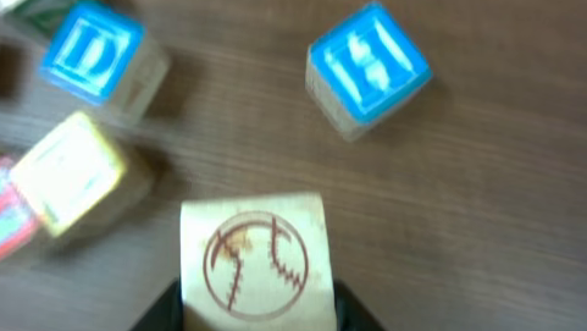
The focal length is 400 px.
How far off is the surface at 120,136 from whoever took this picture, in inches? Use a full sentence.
The camera is separated from the surface at 120,136 by 6.1 inches.
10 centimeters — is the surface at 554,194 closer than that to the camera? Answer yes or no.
No.
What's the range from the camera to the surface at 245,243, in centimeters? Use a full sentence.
From the lens, the surface at 245,243 is about 8.4 centimeters away.
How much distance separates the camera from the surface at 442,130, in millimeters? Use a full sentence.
The z-distance from the camera to the surface at 442,130 is 161 millimeters.
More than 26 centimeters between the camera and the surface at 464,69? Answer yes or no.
No.
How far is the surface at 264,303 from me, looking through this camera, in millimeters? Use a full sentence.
The surface at 264,303 sits 81 millimeters from the camera.
